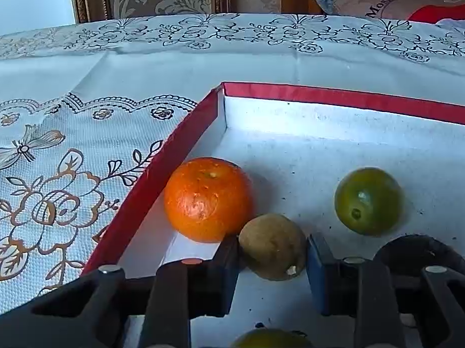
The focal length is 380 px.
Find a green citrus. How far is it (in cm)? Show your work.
Location: (368, 202)
Opposite edges: (337, 187), (400, 214)
Size in the image = √((400 - 337)² + (214 - 187)²) = 69 px
Real size ≈ 3.3 cm
Depth = focal length · real size / size in the image = 380 · 3.3 / 69 = 18.2 cm
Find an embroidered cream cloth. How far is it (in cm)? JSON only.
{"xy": [25, 131], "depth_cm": 25.8}
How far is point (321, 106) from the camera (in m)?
0.234
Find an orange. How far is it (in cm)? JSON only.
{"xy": [207, 199], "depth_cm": 15.9}
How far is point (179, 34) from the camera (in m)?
0.429
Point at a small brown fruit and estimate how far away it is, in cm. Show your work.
Location: (272, 247)
Opposite edges: (265, 214), (283, 280)
Size in the image = √((283 - 265)² + (280 - 214)²) = 68 px
Real size ≈ 2.7 cm
Depth = focal length · real size / size in the image = 380 · 2.7 / 68 = 15.1 cm
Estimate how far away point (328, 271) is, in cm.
10.4
